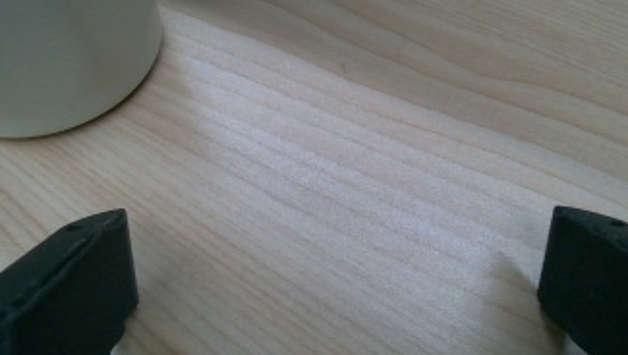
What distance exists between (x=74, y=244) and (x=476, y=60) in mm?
121

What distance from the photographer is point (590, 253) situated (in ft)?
0.237

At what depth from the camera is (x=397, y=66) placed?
131 millimetres

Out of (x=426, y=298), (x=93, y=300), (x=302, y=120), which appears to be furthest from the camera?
(x=302, y=120)

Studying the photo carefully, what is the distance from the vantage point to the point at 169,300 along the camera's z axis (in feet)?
0.313

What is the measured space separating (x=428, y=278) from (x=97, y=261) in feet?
0.234

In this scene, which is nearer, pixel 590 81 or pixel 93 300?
pixel 93 300

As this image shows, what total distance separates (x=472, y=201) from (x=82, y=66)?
0.104 metres

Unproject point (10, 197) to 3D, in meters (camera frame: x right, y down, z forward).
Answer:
(-0.079, 0.005, 0.106)

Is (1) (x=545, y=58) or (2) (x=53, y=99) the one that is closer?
(2) (x=53, y=99)

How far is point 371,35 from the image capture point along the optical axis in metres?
0.137

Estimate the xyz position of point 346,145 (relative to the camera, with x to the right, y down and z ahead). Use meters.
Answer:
(0.009, -0.009, 0.117)

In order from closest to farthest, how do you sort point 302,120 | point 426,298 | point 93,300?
point 93,300 < point 426,298 < point 302,120

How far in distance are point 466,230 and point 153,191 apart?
8.1cm

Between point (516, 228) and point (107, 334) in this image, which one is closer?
point (107, 334)

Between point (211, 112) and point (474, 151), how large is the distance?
75mm

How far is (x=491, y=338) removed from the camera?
94 millimetres

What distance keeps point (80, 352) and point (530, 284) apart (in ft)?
0.312

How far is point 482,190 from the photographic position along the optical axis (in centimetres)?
11.2

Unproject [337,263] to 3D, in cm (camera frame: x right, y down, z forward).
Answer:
(0.6, 2.1, 10.1)

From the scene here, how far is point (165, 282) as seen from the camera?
0.097 meters

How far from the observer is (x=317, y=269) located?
0.100 metres

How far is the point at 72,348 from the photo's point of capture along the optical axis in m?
0.060
